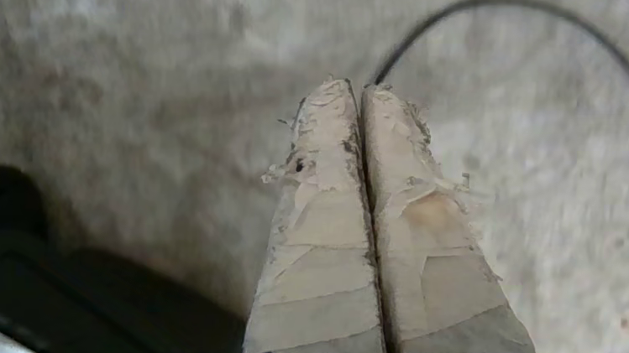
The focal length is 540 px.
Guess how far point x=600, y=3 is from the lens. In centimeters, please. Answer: 47 cm
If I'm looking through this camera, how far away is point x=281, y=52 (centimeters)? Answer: 49 cm
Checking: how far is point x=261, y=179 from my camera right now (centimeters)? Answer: 54 cm
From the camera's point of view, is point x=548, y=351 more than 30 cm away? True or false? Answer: true
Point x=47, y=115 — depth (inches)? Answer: 20 in
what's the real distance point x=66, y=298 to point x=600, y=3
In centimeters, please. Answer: 49 cm
